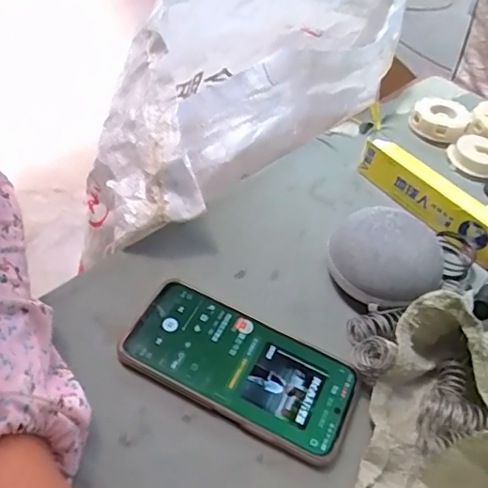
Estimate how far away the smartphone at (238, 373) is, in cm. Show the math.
Edge pixels: (139, 316), (347, 427)
Real span parallel to the image plane ~ 17.0 cm
Apparent span = sqrt((347 - 139)**2 + (427 - 316)**2) = 236 px
Focal length ~ 530 px
Depth = focal length * real span / apparent span = 530 * 17.0 / 236 = 38.2 cm
